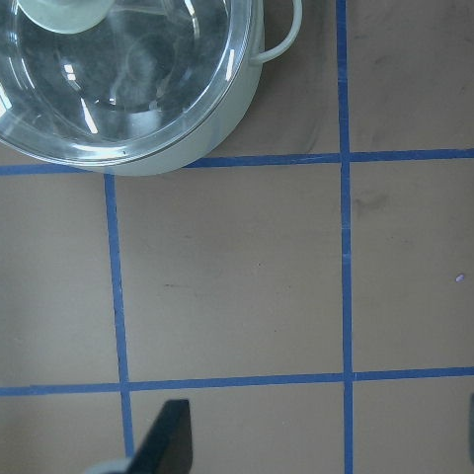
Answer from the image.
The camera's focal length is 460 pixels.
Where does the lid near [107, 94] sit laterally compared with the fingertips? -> Left by 18.2 centimeters
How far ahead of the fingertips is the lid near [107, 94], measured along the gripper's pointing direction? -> 27.2 centimeters
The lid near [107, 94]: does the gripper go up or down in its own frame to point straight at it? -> Up
